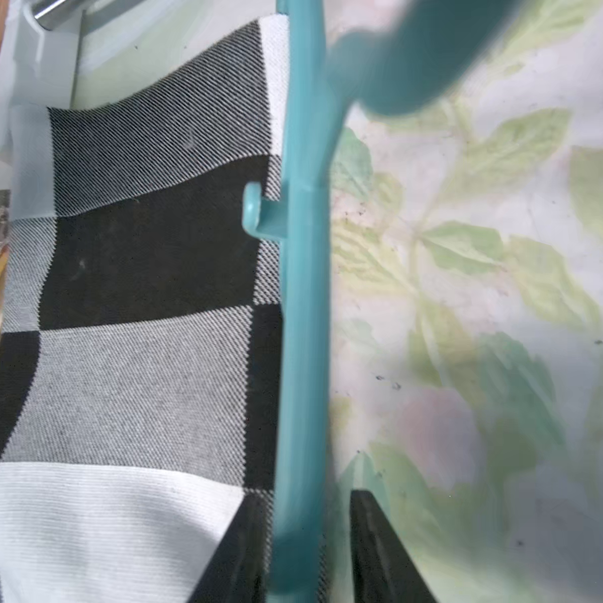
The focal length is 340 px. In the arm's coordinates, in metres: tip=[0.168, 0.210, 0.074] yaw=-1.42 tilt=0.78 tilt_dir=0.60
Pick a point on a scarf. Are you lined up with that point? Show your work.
Scarf: pixel (145, 365)
Spot straight below the gripper: (358, 465)
Error right in the picture ≈ -0.108 m
Error up in the picture ≈ 0.043 m
Picture right, in the arm's axes = (cos(yaw), sin(yaw)) = (cos(-1.42), sin(-1.42)) = (0.150, -0.989)
Picture up, in the arm's axes = (-sin(yaw), cos(yaw)) = (0.989, 0.150)
Move = error right × picture right + error up × picture up = -0.108 × (0.150, -0.989) + 0.043 × (0.989, 0.150) = (0.026, 0.113) m
New position = tip + move = (0.168, 0.210) + (0.026, 0.113) = (0.194, 0.323) m
Distance to move = √(0.026² + 0.113²) = 0.116 m
Lined up (within 0.02 m)? 0.116 ≥ 0.02, so no
